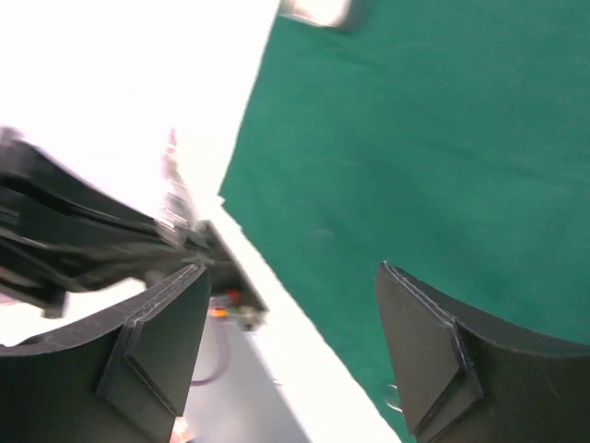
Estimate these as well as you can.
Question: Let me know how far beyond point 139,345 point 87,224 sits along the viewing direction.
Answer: Subtracting the depth of point 139,345 from that of point 87,224 gives 4.5 inches.

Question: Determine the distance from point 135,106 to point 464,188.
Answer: The direct distance between point 135,106 and point 464,188 works out to 22.2 inches.

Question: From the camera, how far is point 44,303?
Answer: Judging by eye, point 44,303 is 8.6 inches from the camera.

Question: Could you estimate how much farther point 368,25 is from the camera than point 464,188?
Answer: The additional distance from the camera to point 368,25, beyond point 464,188, is 2.1 inches.

